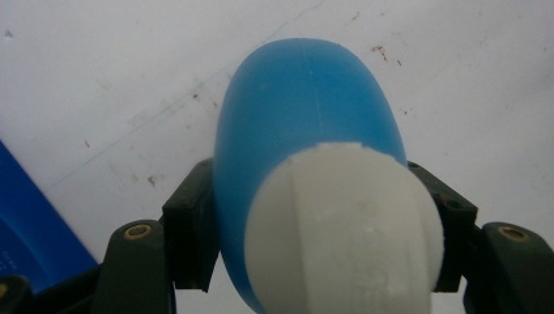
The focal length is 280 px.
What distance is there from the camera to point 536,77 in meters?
0.24

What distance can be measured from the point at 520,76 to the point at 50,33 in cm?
38.7

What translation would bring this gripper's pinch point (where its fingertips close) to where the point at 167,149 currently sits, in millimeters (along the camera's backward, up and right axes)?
(-115, 14, -98)

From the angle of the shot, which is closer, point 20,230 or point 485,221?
point 20,230

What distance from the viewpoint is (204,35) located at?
0.23 meters

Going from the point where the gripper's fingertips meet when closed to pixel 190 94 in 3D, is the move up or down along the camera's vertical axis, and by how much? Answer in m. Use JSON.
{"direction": "up", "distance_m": 0.058}

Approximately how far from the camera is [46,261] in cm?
19.0

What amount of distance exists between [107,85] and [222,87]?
0.297 ft

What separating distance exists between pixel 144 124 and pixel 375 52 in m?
0.20

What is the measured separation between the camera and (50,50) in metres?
0.22

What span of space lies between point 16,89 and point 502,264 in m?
0.31

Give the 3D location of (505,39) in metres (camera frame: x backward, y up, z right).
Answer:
(-0.239, 0.100, 0.193)

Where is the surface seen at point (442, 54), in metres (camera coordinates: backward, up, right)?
(-0.237, 0.087, 0.139)

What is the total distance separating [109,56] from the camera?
22.2 centimetres

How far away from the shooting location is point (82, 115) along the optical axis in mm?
223

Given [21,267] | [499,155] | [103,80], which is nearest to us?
[21,267]

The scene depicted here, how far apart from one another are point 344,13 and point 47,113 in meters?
0.25

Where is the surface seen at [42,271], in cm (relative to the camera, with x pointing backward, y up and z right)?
(-18.3, -7.4, -15.3)

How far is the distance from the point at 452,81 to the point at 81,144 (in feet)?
1.01

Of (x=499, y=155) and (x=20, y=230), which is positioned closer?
(x=20, y=230)

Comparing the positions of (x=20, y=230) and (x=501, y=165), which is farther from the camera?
(x=501, y=165)

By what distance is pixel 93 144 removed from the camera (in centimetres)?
22.5

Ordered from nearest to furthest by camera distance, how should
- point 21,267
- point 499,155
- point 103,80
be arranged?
point 21,267, point 103,80, point 499,155

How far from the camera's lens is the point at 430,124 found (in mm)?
239

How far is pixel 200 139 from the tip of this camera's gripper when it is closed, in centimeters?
13.8

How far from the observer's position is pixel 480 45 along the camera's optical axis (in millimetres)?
238

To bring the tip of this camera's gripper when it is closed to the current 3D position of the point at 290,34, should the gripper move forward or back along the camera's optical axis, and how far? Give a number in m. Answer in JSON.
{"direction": "forward", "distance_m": 0.116}
